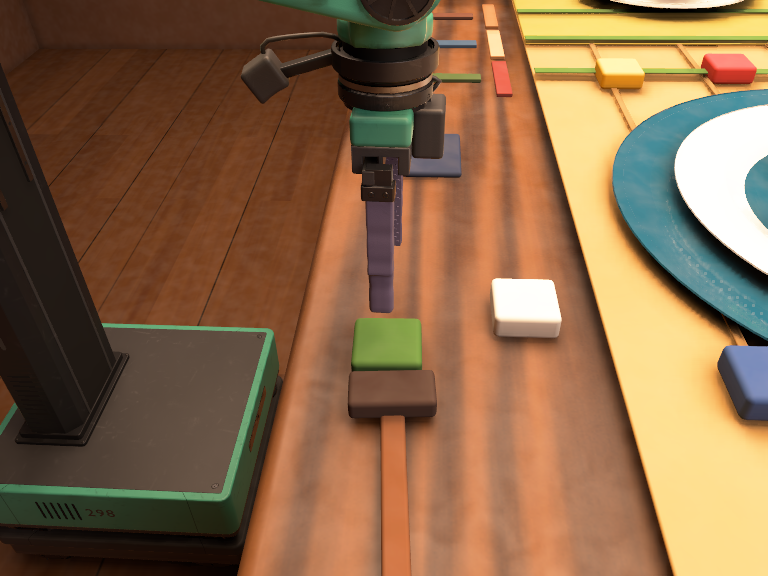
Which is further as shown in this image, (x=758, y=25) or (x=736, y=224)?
(x=758, y=25)

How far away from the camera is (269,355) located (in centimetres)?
129.2

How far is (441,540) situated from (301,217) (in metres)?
1.727

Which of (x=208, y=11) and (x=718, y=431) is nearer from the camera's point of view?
(x=718, y=431)

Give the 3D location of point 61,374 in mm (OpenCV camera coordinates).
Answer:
(-512, 137, 1057)

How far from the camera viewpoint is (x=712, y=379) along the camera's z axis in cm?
49.3

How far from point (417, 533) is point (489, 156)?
19.80 inches

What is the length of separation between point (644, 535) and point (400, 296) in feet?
0.919

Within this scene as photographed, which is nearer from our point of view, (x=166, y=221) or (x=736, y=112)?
(x=736, y=112)

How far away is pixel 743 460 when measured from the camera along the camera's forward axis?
1.437 ft

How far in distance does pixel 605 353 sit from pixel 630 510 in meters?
0.145

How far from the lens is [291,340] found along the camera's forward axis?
1656mm

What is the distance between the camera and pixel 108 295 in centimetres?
180.4

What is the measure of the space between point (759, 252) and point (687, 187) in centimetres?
10.9

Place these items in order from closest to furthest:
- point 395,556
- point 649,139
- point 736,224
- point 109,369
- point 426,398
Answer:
point 395,556 < point 426,398 < point 736,224 < point 649,139 < point 109,369

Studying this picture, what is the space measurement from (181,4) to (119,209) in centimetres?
144.3

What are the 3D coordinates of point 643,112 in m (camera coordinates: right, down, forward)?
(0.327, -0.221, 0.840)

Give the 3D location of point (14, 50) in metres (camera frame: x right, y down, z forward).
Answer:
(-1.709, -1.098, 3.081)

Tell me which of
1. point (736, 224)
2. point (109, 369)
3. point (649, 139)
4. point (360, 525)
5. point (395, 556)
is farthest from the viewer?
point (109, 369)

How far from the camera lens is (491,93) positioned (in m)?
0.943

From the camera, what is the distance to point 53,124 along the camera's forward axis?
262.1cm

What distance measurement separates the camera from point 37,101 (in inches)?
109.96

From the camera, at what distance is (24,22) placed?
3.151 meters
